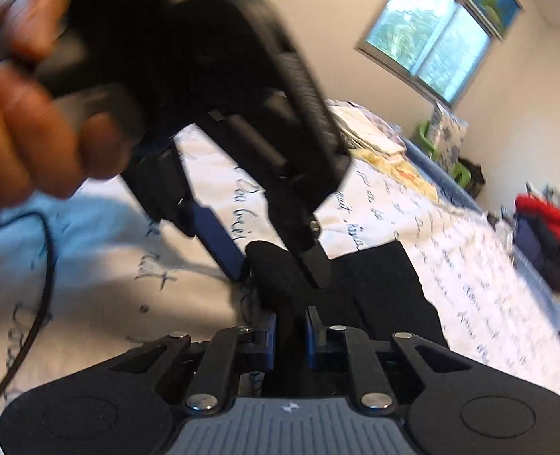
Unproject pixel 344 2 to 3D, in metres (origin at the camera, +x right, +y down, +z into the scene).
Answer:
(0.388, -1.448, 1.481)

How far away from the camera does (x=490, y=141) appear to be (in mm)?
2220

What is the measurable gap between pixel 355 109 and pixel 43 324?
3.913 feet

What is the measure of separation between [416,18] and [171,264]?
2.36 m

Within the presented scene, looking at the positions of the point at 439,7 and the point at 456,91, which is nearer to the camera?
the point at 439,7

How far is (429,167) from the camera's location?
4.106 ft

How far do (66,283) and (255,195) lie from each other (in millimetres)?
196

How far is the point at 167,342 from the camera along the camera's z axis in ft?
0.26

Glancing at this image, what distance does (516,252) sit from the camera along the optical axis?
828mm

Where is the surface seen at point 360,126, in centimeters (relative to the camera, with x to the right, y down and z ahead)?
(27.9, -35.9, 98.2)

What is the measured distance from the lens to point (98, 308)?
0.14 meters

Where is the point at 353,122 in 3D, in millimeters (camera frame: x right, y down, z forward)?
(250, -367, 971)

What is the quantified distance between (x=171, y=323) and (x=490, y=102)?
3019 mm

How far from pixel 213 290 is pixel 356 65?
2.04 meters

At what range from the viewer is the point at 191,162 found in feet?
0.94

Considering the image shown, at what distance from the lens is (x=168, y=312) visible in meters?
0.16

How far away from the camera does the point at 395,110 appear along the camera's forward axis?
2.04 m

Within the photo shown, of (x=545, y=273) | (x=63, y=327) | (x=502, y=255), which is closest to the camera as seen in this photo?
(x=63, y=327)

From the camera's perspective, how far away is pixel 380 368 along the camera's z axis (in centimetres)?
6.7

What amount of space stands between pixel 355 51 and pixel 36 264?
2.10 meters

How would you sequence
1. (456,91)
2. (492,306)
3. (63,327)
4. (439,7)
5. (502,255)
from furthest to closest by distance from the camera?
1. (456,91)
2. (439,7)
3. (502,255)
4. (492,306)
5. (63,327)

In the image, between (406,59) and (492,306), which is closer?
(492,306)

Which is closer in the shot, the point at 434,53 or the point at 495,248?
the point at 495,248
